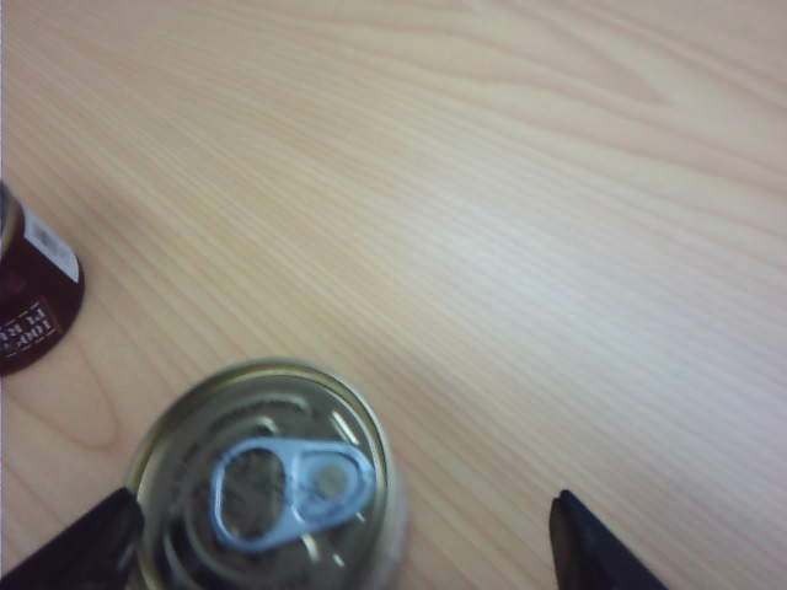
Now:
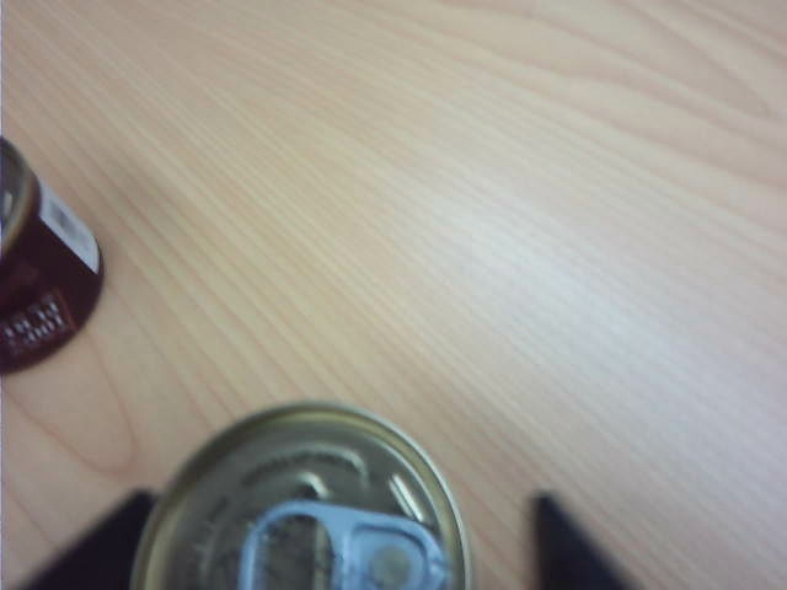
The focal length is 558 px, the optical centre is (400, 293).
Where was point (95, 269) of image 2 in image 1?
[75, 279]
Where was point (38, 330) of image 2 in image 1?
[29, 333]
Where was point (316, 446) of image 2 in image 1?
[268, 396]
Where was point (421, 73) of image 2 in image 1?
[355, 88]
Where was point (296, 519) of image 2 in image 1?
[254, 453]
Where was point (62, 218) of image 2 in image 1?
[44, 237]
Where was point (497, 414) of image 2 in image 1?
[431, 372]
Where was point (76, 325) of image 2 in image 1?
[62, 328]
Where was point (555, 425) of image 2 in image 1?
[479, 377]
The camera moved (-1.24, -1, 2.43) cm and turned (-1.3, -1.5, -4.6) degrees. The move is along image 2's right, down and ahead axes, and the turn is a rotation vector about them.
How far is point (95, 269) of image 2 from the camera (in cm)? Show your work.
Match in image 1: (75, 279)
Lens distortion: small
Without the rotation = (75, 279) rotated by (1.3, 1.5, 4.6) degrees = (96, 242)
Parallax in y = 242 - 269 = -27 px
Pixels from centre = 242 - 293 = -51 px
Depth = (focal length * move down - pixels from centre * move ahead) / parallax = (558 * (-1) - (-51) * 2.43) / (-27) = (-558 - (-123.93)) / (-27) = -434.07 / (-27) = 16.1 cm
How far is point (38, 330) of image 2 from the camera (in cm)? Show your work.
Match in image 1: (29, 333)
Lens distortion: small
Without the rotation = (29, 333) rotated by (1.3, 1.5, 4.6) degrees = (49, 291)
Parallax in y = 291 - 330 = -39 px
Pixels from centre = 291 - 293 = -2 px
Depth = (focal length * move down - pixels from centre * move ahead) / parallax = (558 * (-1) - (-2) * 2.43) / (-39) = (-558 - (-4.86)) / (-39) = -553.14 / (-39) = 14.2 cm
